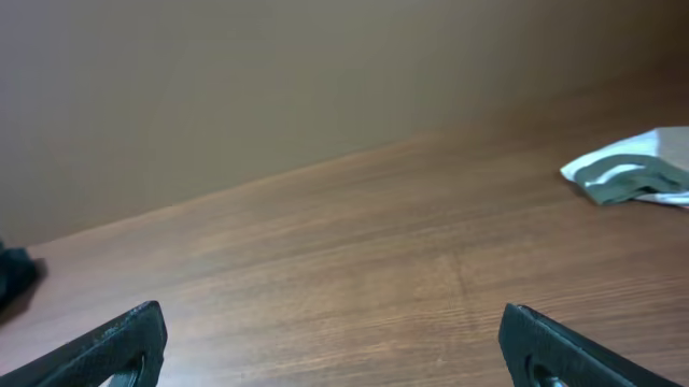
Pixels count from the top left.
(1) Does the TCP fall short of the garment at [635, 170] after 0.6 meters along its heading?
Options: No | Yes
Solution: No
(2) Tell me the sideways offset of the garment at [635, 170] relative to the end effector.
Options: left 0.288 meters | right 0.288 meters
Solution: right 0.288 meters
